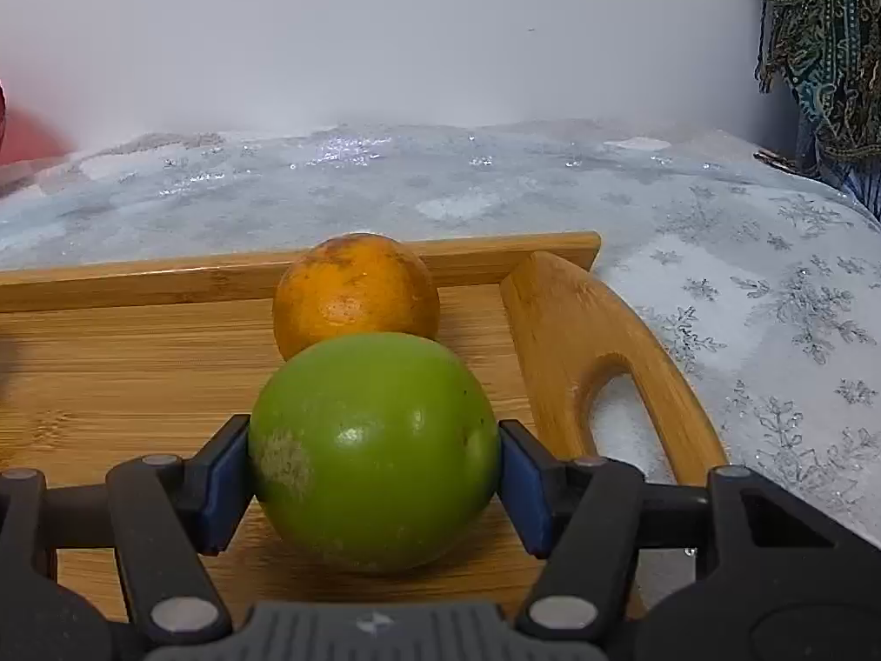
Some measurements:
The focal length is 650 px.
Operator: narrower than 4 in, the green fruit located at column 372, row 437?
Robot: Yes.
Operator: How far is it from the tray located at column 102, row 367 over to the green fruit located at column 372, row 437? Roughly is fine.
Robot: Somewhere around 16 cm.
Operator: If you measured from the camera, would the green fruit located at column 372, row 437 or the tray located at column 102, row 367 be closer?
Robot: The green fruit is closest.
